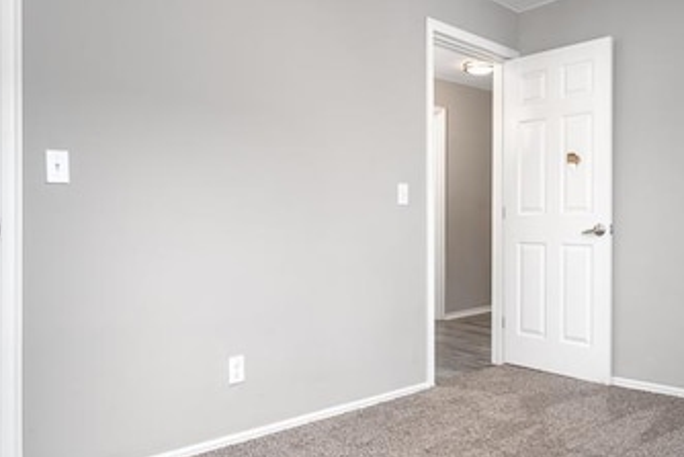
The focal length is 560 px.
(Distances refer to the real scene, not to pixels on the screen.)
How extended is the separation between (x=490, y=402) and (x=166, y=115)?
2.10m

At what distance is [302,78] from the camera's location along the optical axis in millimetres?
2766

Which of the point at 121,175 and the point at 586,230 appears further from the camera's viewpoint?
the point at 586,230

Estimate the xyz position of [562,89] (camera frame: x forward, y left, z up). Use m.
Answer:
(3.41, -1.41, 0.88)

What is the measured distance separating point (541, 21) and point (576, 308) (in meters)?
1.93

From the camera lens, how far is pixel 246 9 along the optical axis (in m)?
2.59

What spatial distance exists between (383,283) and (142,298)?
1.28 m

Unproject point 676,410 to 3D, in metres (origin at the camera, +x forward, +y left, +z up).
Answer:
(2.62, -1.72, -0.93)

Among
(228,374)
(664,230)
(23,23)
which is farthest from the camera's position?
(664,230)

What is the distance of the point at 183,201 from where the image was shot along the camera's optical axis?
2421 mm

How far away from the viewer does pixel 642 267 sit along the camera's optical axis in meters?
3.08

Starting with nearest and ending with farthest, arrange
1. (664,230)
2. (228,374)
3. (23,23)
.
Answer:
1. (23,23)
2. (228,374)
3. (664,230)

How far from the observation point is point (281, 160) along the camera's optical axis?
270 cm

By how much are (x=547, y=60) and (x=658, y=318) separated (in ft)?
5.74

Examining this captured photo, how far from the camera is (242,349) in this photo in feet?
8.45

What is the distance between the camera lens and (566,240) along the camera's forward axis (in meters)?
3.38

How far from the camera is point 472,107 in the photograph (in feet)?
19.3

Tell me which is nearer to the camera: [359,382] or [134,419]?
[134,419]

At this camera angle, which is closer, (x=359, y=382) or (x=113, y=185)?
(x=113, y=185)

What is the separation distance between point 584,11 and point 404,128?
1.44m

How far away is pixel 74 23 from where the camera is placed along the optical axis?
2201 mm

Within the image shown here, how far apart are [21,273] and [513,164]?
2.82 metres

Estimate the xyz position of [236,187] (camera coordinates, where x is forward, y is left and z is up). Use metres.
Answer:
(2.57, 0.44, 0.18)
